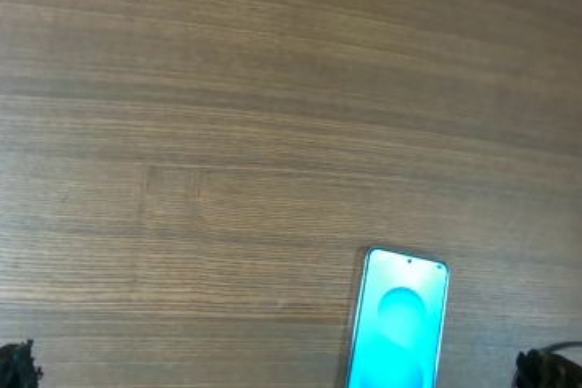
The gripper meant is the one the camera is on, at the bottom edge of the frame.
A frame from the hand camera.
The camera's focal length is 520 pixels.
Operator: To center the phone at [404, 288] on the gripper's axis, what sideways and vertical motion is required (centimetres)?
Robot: The gripper should go 8.9 cm to the right and 17.2 cm down.
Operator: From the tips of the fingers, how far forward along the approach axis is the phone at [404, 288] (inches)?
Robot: That'd be 10.1 in.
